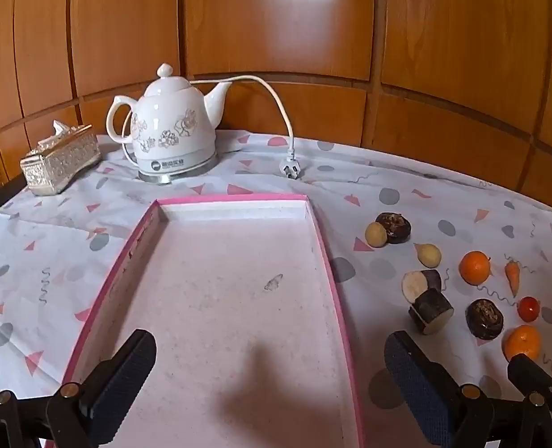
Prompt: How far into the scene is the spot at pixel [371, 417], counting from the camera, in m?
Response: Somewhere near 0.139 meters.

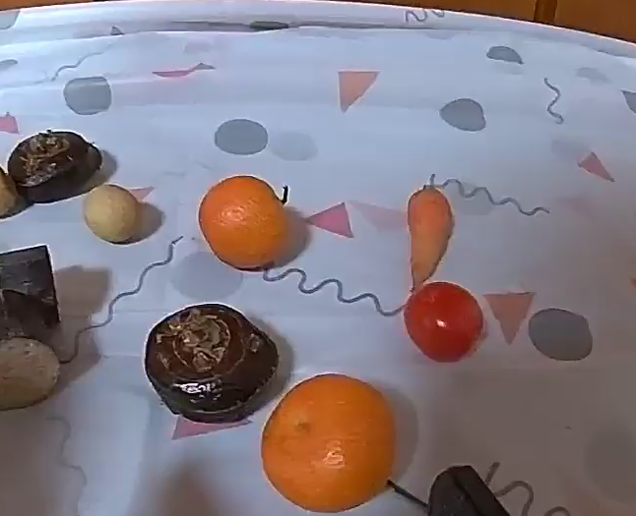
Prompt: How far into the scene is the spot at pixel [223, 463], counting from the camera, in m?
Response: Somewhere near 0.181 meters.

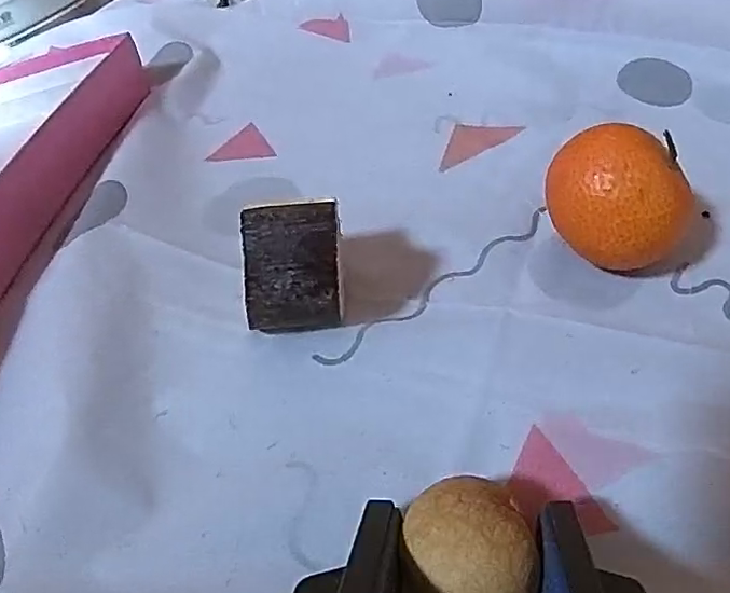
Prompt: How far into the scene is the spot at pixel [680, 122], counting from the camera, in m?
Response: Somewhere near 0.216 meters.

